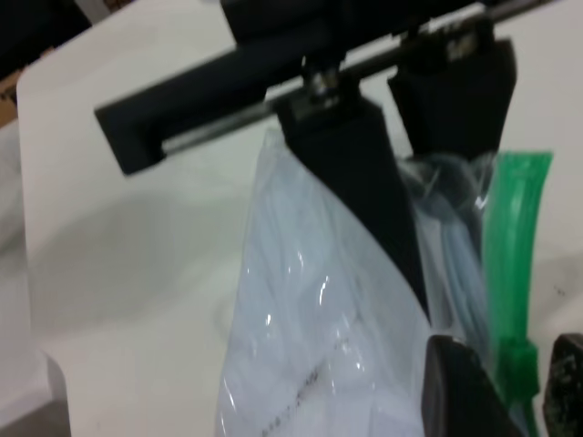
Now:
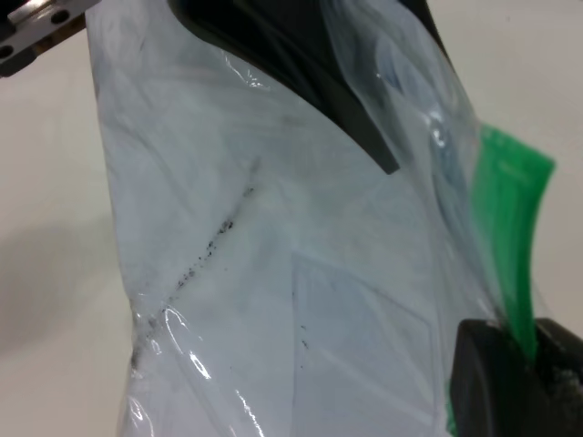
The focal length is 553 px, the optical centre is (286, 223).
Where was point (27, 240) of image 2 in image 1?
[140, 204]
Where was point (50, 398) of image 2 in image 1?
[156, 348]
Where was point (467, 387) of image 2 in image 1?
on the gripper
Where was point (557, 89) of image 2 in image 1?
out of view
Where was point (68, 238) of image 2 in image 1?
[178, 205]
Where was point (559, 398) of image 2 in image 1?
on the gripper
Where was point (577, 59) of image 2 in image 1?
out of view
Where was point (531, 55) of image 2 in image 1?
out of view
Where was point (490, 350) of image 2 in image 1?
on the gripper
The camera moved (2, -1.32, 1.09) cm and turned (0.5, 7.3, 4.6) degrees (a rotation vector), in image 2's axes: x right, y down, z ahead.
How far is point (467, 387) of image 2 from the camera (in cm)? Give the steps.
In image 1: it moves with the camera, so can't triangulate
Depth by eye: about 11.0 cm
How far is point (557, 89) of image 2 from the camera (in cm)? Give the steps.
In image 1: out of view, so can't triangulate
Depth by eye: about 34.5 cm
